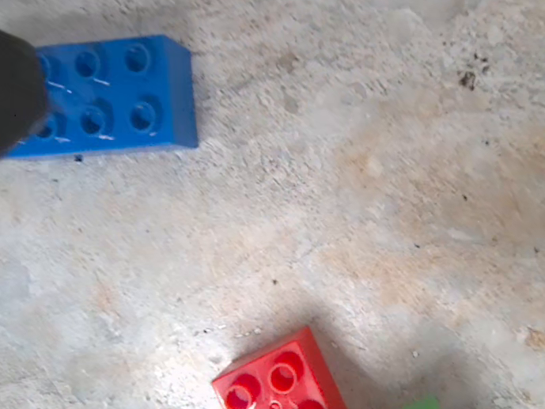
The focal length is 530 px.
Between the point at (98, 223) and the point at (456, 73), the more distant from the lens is the point at (98, 223).
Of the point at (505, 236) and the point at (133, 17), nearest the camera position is the point at (505, 236).
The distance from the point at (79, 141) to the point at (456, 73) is 12 cm.
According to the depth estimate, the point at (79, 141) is 18 cm from the camera.
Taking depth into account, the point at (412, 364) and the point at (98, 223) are 12 cm apart.
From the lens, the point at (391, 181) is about 18 cm away.
